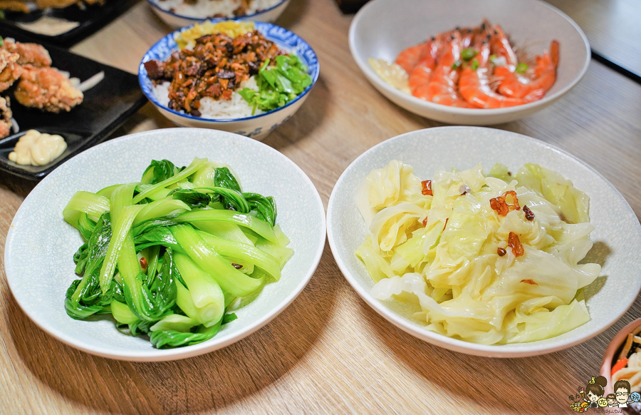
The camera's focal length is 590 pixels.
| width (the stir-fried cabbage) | 14.2cm |
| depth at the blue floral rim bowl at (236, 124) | 45.3cm |
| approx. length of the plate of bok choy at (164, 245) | 20.0cm |
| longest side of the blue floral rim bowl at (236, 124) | 14.2cm |
